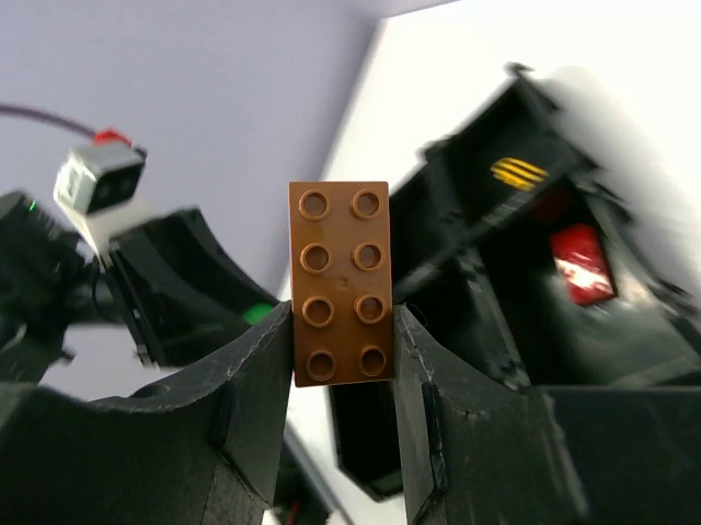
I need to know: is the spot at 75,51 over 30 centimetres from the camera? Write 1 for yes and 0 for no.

1

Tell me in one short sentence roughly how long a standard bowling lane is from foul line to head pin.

A standard bowling lane is about 18 metres (60 feet) from the foul line to the head pin.

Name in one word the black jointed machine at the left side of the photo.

Robot

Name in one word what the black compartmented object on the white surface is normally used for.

Storage

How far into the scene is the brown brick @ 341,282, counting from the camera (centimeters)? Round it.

13 centimetres.

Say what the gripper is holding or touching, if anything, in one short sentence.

The gripper is holding a brown toy brick.

